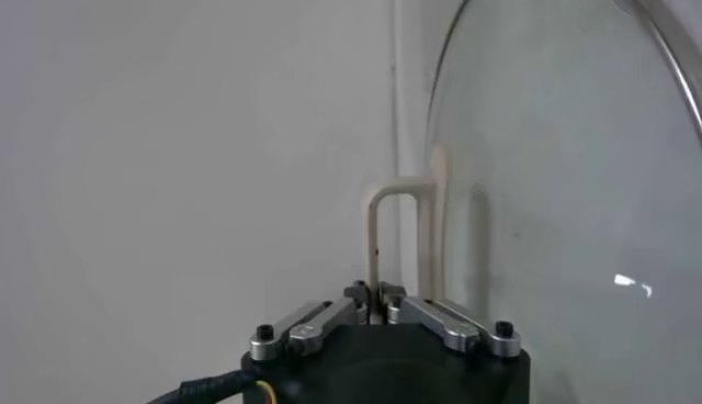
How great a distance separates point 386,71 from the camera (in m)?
0.533

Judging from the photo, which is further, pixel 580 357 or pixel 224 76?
pixel 224 76

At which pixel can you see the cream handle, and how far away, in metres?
(398, 237), 0.588 metres

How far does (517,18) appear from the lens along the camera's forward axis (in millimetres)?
162

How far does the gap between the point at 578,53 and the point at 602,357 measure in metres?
0.104

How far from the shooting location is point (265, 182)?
22.32 inches

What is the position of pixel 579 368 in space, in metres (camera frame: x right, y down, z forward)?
(0.083, 0.060, 0.132)

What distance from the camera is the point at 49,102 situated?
0.535 metres

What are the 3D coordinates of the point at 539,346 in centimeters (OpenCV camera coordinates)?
(8.4, 6.4, 16.2)

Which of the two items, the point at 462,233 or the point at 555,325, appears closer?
the point at 555,325

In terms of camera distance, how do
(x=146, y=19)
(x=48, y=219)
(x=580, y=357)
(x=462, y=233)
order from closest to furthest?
(x=580, y=357), (x=462, y=233), (x=146, y=19), (x=48, y=219)

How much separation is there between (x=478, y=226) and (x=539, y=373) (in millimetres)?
88

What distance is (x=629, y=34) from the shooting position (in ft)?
0.334

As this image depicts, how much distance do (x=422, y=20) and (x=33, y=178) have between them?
623 mm

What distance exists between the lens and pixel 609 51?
0.109 metres

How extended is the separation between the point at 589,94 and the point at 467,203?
0.127 meters

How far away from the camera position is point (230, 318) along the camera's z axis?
0.618 metres

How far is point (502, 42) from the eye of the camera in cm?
17.6
